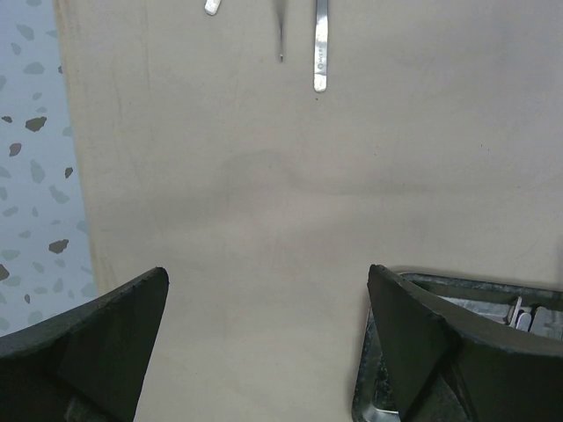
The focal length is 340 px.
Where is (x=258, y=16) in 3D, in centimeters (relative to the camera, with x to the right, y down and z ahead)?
(-2.4, -16.2, 27.8)

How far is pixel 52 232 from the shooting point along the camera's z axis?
11.86 inches

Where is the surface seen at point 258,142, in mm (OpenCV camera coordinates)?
(-25, -60, 292)

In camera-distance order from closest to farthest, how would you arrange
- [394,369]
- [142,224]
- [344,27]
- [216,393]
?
[394,369]
[344,27]
[142,224]
[216,393]

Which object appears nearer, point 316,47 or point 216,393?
point 316,47

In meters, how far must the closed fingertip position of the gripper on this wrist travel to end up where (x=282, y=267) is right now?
0.161

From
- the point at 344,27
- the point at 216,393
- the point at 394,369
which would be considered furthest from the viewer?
the point at 216,393

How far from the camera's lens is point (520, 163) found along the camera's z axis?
0.296 m

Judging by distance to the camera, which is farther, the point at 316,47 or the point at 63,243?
the point at 63,243

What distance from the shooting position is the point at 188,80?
28.5 cm

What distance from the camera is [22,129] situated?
288 mm

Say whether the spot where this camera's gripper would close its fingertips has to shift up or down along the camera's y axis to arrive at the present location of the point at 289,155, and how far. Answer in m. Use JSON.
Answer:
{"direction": "up", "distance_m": 0.075}

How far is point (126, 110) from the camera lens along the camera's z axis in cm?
28.7

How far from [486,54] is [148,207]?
0.315 m

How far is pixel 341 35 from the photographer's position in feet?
0.921

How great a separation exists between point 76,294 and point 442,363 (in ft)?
1.068

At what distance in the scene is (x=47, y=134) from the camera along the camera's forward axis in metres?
0.289

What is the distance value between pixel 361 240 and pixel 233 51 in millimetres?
194

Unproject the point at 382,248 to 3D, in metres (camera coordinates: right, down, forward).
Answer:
(0.085, 0.031, 0.306)

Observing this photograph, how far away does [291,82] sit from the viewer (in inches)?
11.24

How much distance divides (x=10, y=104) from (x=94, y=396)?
0.303 m

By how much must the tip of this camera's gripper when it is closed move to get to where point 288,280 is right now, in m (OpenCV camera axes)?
(0.009, 0.036, 0.161)

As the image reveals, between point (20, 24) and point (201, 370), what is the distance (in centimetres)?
33.5

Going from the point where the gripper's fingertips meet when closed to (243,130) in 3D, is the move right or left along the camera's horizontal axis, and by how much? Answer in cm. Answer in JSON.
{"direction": "left", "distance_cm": 2.9}

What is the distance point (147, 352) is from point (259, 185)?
19.2cm

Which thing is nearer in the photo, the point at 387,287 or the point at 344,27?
the point at 387,287

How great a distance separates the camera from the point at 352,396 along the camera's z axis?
32.5 cm
